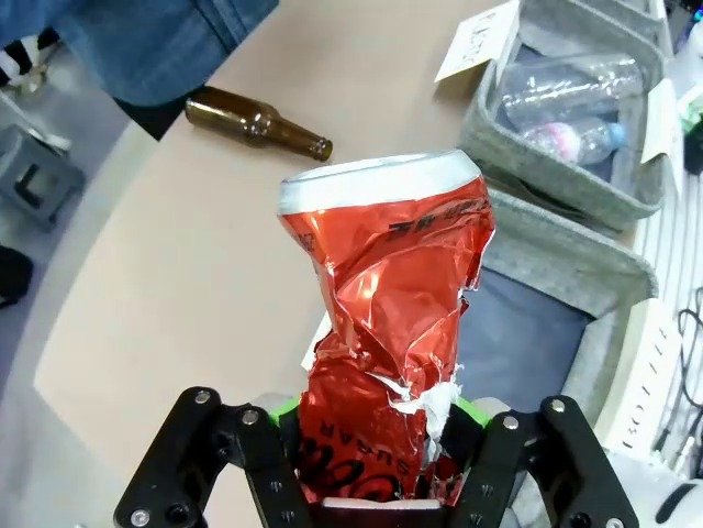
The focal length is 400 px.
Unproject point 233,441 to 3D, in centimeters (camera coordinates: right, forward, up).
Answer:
(-3.5, 10.0, -4.3)

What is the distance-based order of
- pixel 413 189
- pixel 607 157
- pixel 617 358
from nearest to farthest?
pixel 413 189 → pixel 617 358 → pixel 607 157

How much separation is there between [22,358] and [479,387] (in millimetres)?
1981

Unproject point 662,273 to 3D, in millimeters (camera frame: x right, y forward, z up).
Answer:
(376, 391, 14)

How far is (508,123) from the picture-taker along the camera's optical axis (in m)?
0.440

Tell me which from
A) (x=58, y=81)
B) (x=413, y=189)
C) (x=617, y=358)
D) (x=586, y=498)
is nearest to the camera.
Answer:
(x=586, y=498)

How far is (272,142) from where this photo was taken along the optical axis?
43.9cm

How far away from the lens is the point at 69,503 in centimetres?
117.7

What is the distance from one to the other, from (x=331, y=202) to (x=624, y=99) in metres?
0.561

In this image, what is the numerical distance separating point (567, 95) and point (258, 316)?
477 mm

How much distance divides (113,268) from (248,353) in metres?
0.216

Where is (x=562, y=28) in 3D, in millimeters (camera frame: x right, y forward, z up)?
(307, 454, 386)

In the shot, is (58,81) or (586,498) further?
(58,81)

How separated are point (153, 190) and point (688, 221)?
72.4 cm

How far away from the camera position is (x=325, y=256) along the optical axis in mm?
111

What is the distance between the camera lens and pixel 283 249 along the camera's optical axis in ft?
1.394

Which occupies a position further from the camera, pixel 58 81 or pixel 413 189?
pixel 58 81

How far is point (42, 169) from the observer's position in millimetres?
1361

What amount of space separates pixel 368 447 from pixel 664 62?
2.085ft

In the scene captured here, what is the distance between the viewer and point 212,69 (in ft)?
1.718

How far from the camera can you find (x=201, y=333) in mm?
403

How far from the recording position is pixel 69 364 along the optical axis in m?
0.397

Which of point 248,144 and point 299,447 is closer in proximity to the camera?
point 299,447
